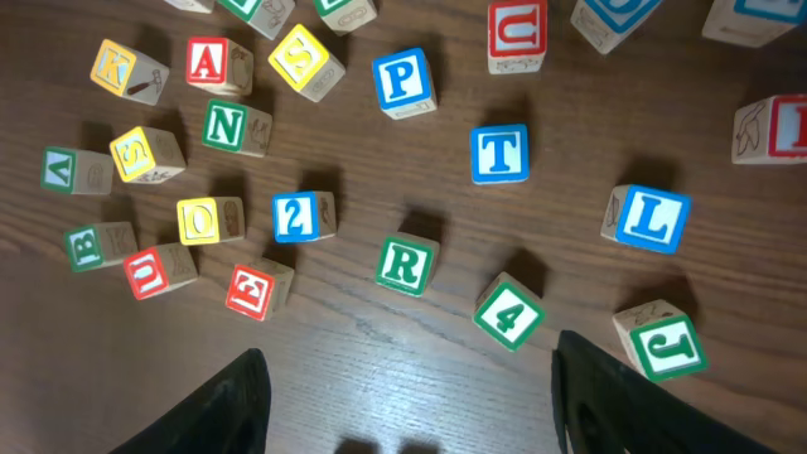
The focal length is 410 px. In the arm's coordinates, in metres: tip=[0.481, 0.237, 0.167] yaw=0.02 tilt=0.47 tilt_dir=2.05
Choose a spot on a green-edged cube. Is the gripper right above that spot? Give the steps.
Green-edged cube: pixel (407, 260)
Going straight down, the gripper lands at: (459, 278)
Error right in the picture ≈ -0.027 m
Error up in the picture ≈ 0.014 m
Picture right, in the arm's axes = (cos(yaw), sin(yaw)) = (cos(0.02), sin(0.02)) = (1.000, 0.020)
Picture up, in the arm's axes = (-sin(yaw), cos(yaw)) = (-0.020, 1.000)
Move = error right * picture right + error up * picture up = -0.027 * (1.000, 0.020) + 0.014 * (-0.020, 1.000) = (-0.027, 0.013) m
Goal = tip + move = (0.481, 0.237) + (-0.027, 0.013) = (0.454, 0.250) m
Length of the move = sqrt((-0.027)^2 + 0.013^2) = 0.030 m
Lined up (within 0.02 m)? 0.030 >= 0.02, so no
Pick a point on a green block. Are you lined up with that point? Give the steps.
Green block: pixel (665, 341)
Going straight down, the gripper lands at: (459, 278)
Error right in the picture ≈ 0.109 m
Error up in the picture ≈ -0.024 m
Picture right, in the arm's axes = (cos(yaw), sin(yaw)) = (cos(0.02), sin(0.02)) = (1.000, 0.020)
Picture up, in the arm's axes = (-sin(yaw), cos(yaw)) = (-0.020, 1.000)
Move = error right * picture right + error up * picture up = 0.109 * (1.000, 0.020) + (-0.024) * (-0.020, 1.000) = (0.109, -0.022) m
Goal = tip + move = (0.481, 0.237) + (0.109, -0.022) = (0.590, 0.215) m
Length of the move = sqrt(0.109^2 + (-0.022)^2) = 0.111 m
Lined up (within 0.02 m)? 0.111 >= 0.02, so no
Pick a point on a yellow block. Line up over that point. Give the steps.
Yellow block: pixel (300, 56)
Going straight down, the gripper lands at: (459, 278)
Error right in the picture ≈ -0.092 m
Error up in the picture ≈ 0.135 m
Picture right, in the arm's axes = (cos(yaw), sin(yaw)) = (cos(0.02), sin(0.02)) = (1.000, 0.020)
Picture up, in the arm's axes = (-sin(yaw), cos(yaw)) = (-0.020, 1.000)
Move = error right * picture right + error up * picture up = -0.092 * (1.000, 0.020) + 0.135 * (-0.020, 1.000) = (-0.095, 0.133) m
Goal = tip + move = (0.481, 0.237) + (-0.095, 0.133) = (0.386, 0.370) m
Length of the move = sqrt((-0.095)^2 + 0.133^2) = 0.163 m
Lined up already (within 0.02 m)? 0.163 >= 0.02, so no
